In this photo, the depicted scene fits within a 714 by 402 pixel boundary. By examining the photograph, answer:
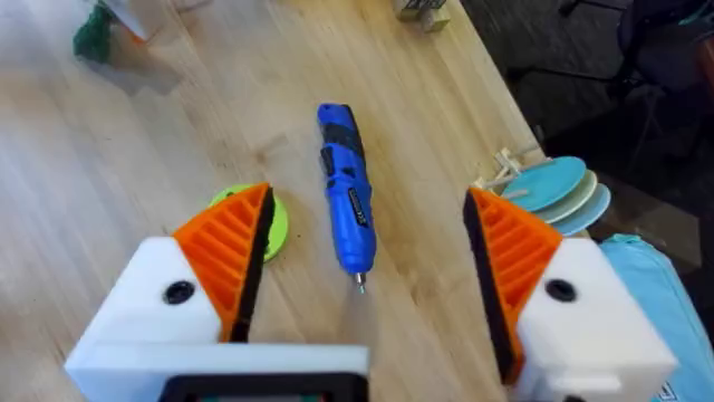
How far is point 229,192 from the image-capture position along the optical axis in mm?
445

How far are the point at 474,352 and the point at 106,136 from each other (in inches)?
19.60

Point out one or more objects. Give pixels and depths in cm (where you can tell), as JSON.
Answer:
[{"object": "lime green disc", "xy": [278, 229]}, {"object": "blue screwdriver", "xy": [343, 183], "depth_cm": 46.7}]

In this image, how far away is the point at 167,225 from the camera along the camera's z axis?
43.2 centimetres

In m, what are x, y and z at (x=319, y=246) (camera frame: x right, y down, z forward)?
(-0.050, 0.060, 0.483)

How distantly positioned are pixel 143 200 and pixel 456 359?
1.344 feet

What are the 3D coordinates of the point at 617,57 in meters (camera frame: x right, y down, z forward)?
(1.255, -0.679, 2.005)

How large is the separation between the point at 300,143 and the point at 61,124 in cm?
24.7

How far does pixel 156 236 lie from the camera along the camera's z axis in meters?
0.426

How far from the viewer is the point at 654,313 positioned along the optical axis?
486mm

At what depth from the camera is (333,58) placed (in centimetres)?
54.7

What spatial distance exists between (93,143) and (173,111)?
0.086 meters

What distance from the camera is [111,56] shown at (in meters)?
0.448

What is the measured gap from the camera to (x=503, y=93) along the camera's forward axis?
0.642m

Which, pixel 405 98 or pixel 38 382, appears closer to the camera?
pixel 38 382

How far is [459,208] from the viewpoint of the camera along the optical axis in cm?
56.3

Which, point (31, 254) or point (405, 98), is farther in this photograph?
point (405, 98)

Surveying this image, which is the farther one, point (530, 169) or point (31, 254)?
point (530, 169)
